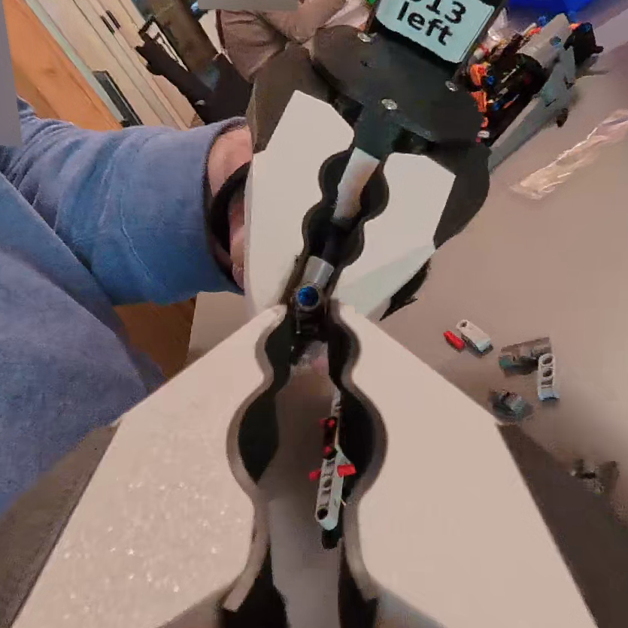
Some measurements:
less depth (pixel (x=599, y=338) vs pixel (x=228, y=79)) ... pixel (x=599, y=338)
proximity winner pixel (x=280, y=541) vs pixel (x=511, y=577) ... pixel (x=511, y=577)
pixel (x=529, y=449) distance to camera ... 3.5 inches
pixel (x=425, y=492) camera distance ... 3.2 inches
pixel (x=471, y=421) distance from lens ... 3.7 inches
distance between pixel (x=471, y=421) and pixel (x=511, y=577) ... 1.1 inches
spatial distance pixel (x=280, y=541) to pixel (x=228, y=79) ... 52.8 inches
